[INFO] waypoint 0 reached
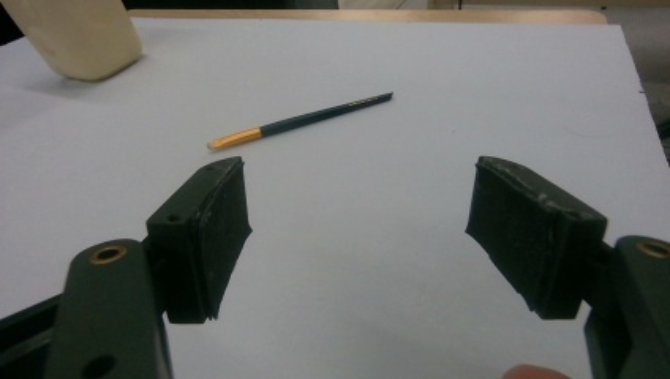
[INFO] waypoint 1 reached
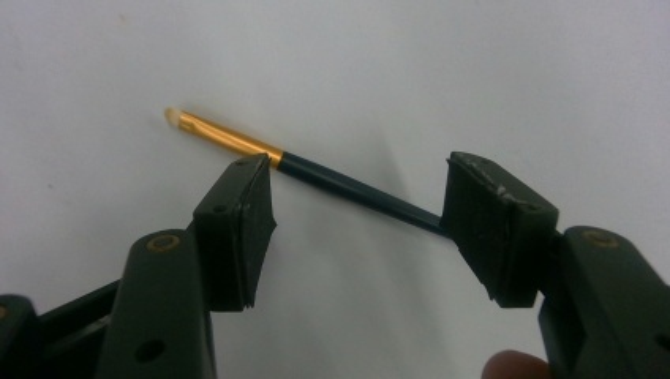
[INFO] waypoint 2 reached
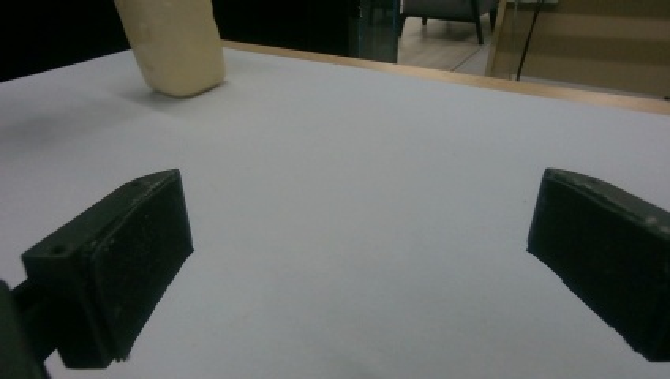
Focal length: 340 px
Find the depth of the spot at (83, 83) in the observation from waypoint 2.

The spot at (83, 83) in the observation from waypoint 2 sits about 0.489m away.

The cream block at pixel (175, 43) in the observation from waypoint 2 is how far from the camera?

The cream block at pixel (175, 43) in the observation from waypoint 2 sits about 0.374m away.

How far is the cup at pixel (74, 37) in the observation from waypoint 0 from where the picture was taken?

Roughly 0.341m.

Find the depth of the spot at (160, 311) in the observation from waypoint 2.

About 0.177m from the camera.

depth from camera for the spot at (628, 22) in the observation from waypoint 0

About 1.718m from the camera.

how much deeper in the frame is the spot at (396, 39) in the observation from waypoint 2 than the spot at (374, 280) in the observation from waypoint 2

Roughly 1.878m farther from the camera.

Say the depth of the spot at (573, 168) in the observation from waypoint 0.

About 0.192m.

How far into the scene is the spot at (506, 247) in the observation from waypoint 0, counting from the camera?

About 0.091m from the camera.

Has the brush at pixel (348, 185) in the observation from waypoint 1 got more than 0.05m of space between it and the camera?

Yes.

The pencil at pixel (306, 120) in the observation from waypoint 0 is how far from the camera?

I'd estimate 0.261m.

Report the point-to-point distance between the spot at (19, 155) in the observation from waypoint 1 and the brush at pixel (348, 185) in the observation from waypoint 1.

The distance is about 0.108m.

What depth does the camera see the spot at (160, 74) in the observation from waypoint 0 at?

The spot at (160, 74) in the observation from waypoint 0 sits about 0.374m away.

